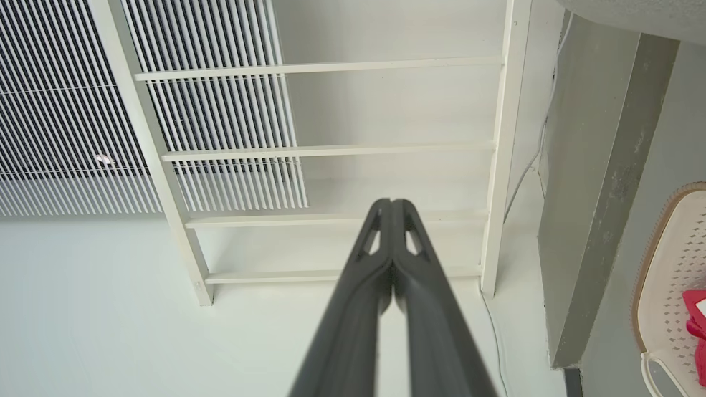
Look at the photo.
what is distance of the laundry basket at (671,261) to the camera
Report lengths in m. 0.447m
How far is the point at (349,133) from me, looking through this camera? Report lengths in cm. 108.7cm
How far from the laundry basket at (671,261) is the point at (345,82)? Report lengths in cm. 84.0cm
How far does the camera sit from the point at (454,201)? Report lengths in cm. 110.4cm
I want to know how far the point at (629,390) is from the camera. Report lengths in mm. 720mm
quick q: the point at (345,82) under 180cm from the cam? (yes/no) yes
